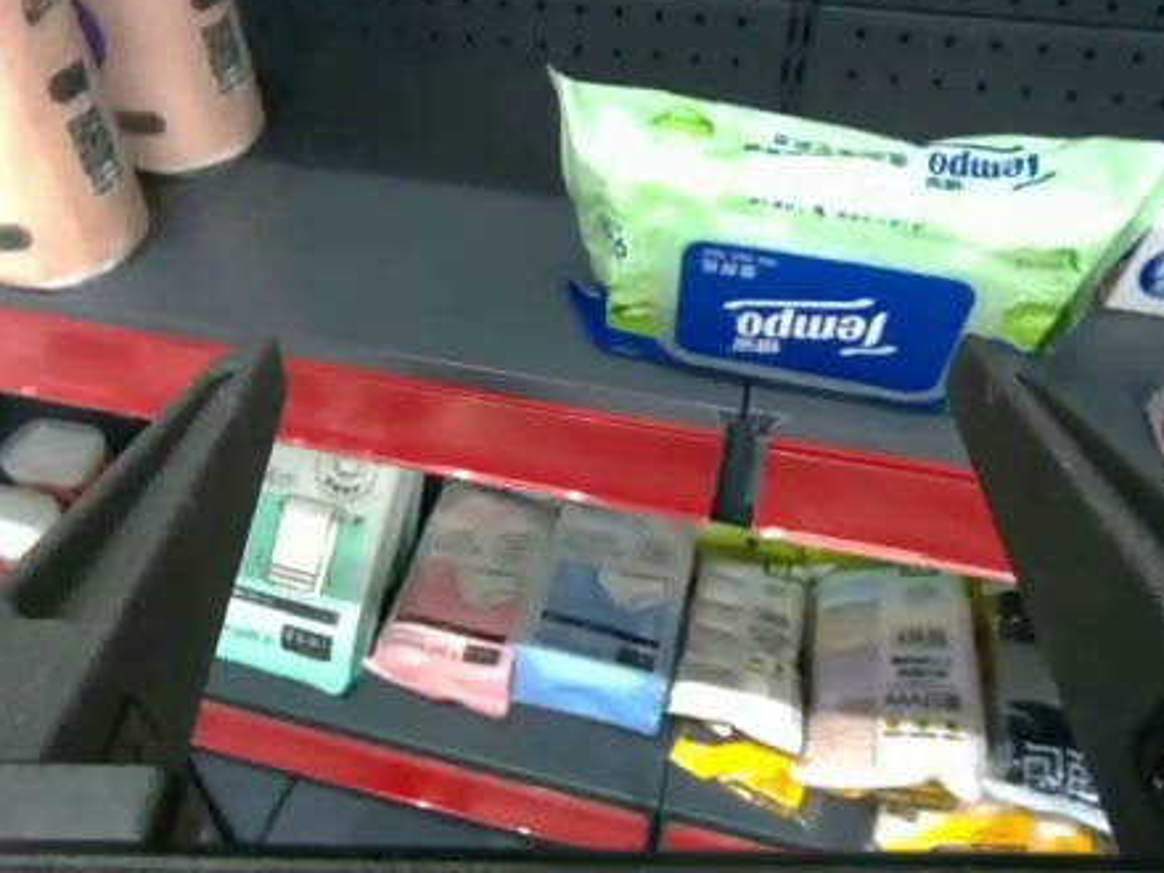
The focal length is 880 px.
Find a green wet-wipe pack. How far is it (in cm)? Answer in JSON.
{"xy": [816, 247], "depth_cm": 28.5}
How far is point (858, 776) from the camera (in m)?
0.589
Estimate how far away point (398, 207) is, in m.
0.445
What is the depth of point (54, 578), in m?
0.084
